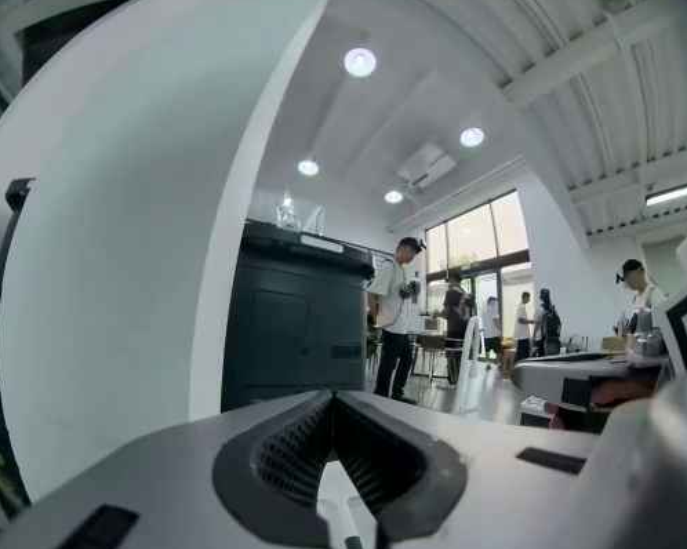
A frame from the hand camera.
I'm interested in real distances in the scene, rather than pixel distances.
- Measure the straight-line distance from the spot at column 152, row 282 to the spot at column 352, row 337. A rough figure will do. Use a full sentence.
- The real-world distance between the spot at column 152, row 282 and the spot at column 352, row 337 is approximately 23 inches.
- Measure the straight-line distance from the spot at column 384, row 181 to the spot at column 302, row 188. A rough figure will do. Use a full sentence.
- The real-world distance between the spot at column 384, row 181 and the spot at column 302, row 188 is approximately 93 inches.
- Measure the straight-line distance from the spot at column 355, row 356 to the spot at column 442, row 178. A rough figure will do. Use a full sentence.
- The real-world distance between the spot at column 355, row 356 and the spot at column 442, row 178 is approximately 247 inches.
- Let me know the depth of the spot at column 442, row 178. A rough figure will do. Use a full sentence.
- The spot at column 442, row 178 is at a depth of 214 inches.
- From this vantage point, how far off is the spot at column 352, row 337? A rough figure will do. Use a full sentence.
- The spot at column 352, row 337 is at a depth of 25 inches.
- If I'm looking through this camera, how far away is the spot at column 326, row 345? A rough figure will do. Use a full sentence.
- The z-distance from the camera to the spot at column 326, row 345 is 23 inches.
